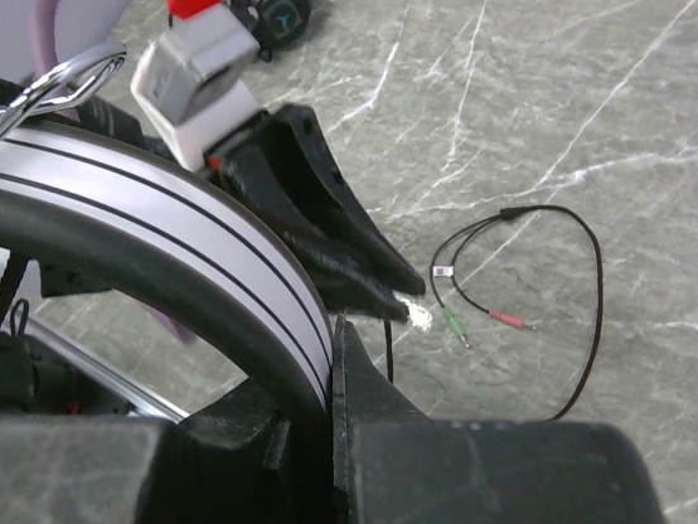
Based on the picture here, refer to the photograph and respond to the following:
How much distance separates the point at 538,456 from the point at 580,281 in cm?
53.2

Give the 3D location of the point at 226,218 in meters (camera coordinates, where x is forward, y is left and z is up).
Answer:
(0.089, 0.022, 0.008)

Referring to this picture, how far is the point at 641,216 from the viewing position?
20.40 inches

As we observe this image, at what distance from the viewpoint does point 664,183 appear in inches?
20.62

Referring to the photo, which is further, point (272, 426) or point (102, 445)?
point (272, 426)

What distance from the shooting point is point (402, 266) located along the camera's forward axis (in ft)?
0.921

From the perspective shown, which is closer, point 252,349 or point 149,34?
point 252,349

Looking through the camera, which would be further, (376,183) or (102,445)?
(376,183)

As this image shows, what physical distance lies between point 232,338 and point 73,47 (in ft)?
2.857

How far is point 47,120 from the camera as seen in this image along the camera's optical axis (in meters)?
0.080

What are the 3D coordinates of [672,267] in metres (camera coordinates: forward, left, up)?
(0.497, -0.325, -0.006)

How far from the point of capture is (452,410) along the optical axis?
50.3 centimetres

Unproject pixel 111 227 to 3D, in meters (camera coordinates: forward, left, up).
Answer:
(0.070, 0.034, 0.005)

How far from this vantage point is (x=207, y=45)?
0.684 feet

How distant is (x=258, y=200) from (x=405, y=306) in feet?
0.316

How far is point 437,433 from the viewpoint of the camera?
0.107 ft

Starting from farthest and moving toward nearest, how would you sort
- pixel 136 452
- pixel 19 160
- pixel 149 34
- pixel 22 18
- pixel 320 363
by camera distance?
pixel 149 34 → pixel 22 18 → pixel 320 363 → pixel 19 160 → pixel 136 452

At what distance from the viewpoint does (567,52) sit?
596 millimetres

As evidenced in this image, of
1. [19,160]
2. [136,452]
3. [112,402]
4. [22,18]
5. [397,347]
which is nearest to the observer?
[136,452]

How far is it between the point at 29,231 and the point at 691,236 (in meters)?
0.585

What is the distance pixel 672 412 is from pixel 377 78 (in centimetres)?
49.9

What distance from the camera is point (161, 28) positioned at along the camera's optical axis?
769 mm

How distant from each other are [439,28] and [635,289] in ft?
1.320
